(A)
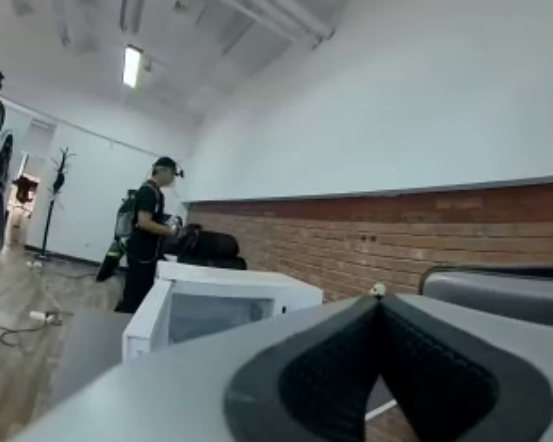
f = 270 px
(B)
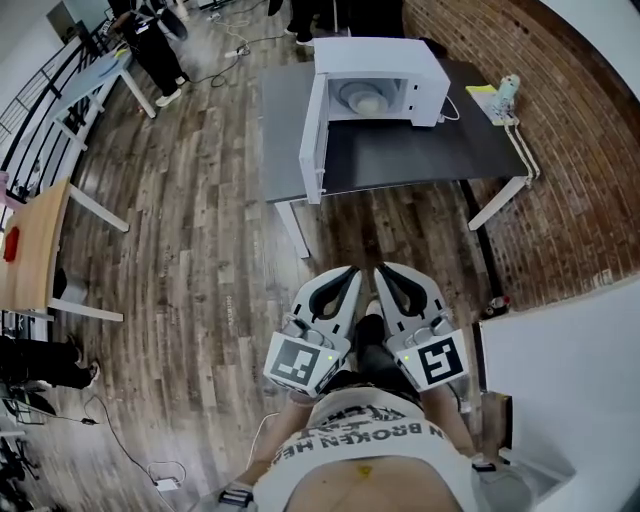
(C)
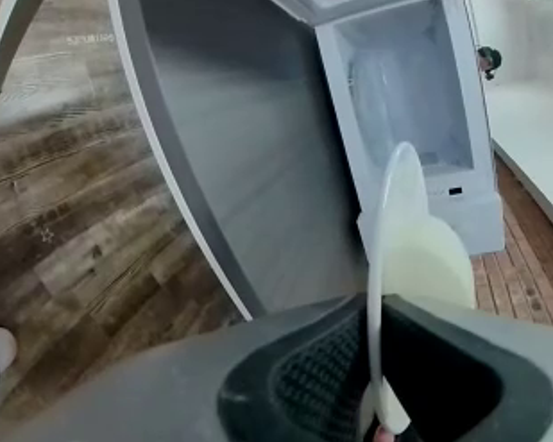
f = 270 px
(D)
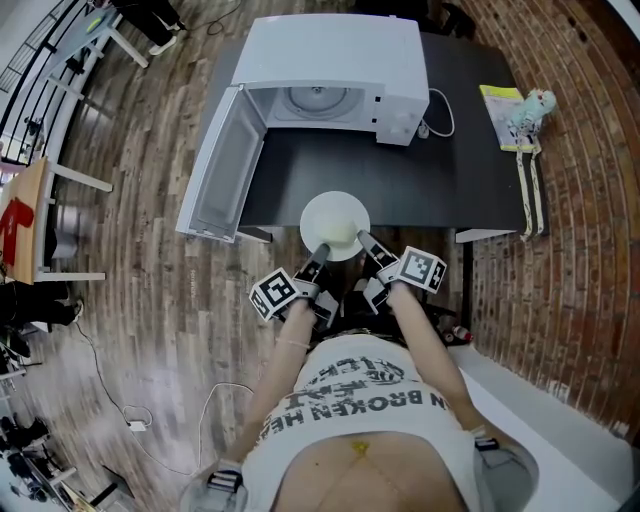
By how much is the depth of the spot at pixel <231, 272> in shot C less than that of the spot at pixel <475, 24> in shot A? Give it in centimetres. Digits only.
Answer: 55
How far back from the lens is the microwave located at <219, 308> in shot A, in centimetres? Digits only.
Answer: 104
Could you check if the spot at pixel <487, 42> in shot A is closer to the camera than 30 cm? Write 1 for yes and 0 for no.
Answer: 0
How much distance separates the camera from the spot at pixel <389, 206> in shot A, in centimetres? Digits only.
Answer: 131
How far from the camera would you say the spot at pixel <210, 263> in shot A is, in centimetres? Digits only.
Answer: 206
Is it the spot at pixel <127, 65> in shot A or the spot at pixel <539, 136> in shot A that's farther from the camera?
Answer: spot at pixel <127, 65> in shot A
